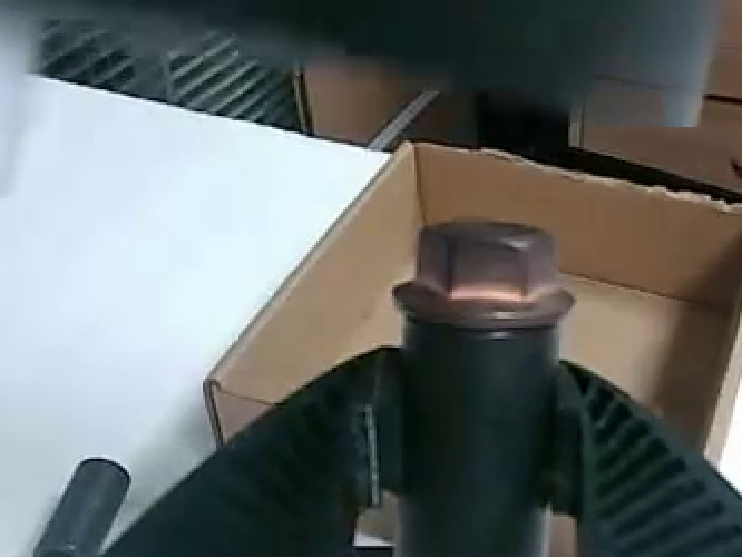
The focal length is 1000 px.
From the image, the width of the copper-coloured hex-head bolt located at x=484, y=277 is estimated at two centimetres.
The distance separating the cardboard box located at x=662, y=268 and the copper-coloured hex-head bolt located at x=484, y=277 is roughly thirty-one centimetres.
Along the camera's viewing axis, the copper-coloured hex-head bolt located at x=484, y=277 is twelve centimetres out.
